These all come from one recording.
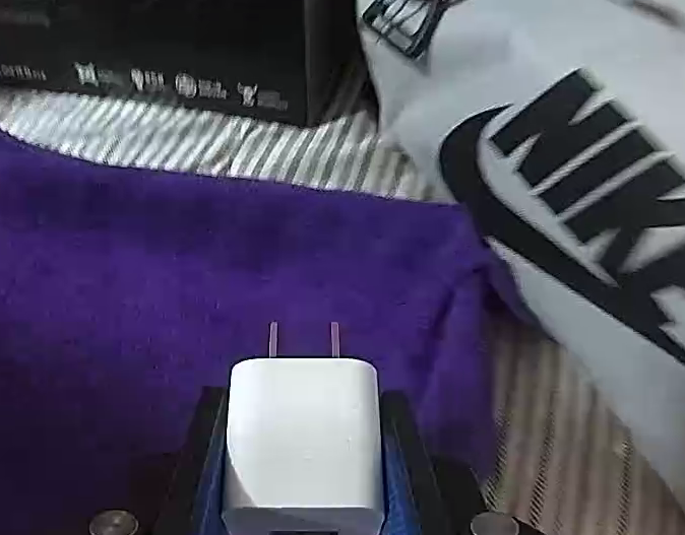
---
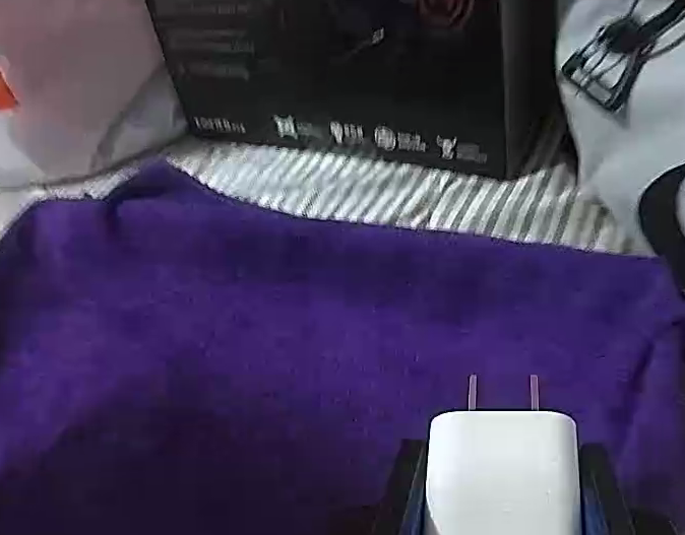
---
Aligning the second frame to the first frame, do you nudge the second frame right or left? left
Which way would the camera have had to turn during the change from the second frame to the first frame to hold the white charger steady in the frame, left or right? left
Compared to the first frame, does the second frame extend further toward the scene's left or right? left
